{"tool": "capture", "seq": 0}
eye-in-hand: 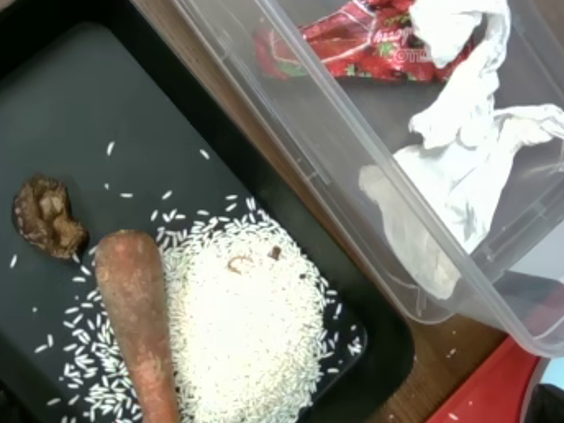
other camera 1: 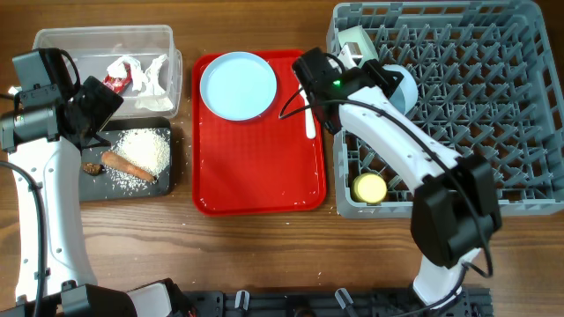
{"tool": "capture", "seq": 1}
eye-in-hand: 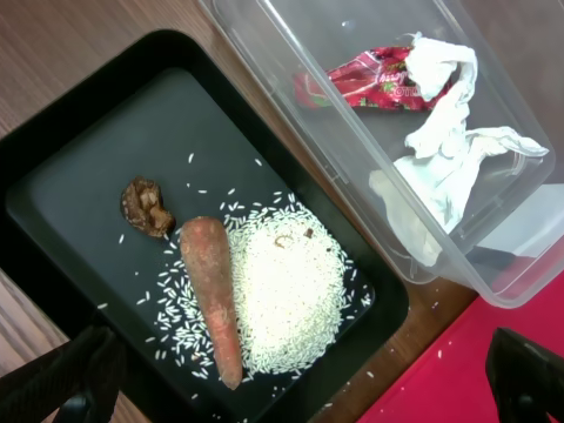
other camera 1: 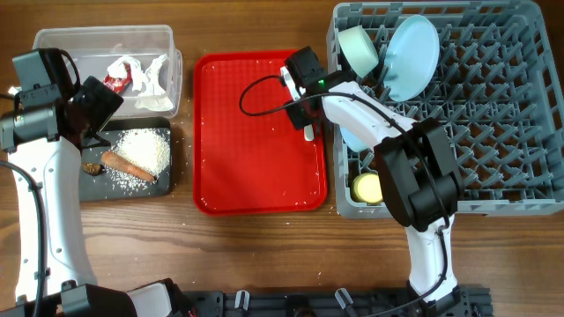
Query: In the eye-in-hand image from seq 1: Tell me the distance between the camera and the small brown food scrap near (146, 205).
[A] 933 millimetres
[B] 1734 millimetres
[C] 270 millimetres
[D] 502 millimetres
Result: C
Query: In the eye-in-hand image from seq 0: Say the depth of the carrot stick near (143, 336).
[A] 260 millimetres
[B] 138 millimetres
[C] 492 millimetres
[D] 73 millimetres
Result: A
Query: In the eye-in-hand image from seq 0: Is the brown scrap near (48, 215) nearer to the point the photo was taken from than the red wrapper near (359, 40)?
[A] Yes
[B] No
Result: A
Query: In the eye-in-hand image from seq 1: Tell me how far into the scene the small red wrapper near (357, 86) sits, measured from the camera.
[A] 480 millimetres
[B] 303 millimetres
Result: B
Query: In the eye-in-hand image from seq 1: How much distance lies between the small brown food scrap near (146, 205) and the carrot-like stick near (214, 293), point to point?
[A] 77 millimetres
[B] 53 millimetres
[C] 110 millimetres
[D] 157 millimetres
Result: A
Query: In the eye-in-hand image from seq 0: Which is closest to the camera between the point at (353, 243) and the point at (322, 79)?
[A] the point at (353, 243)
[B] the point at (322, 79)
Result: B
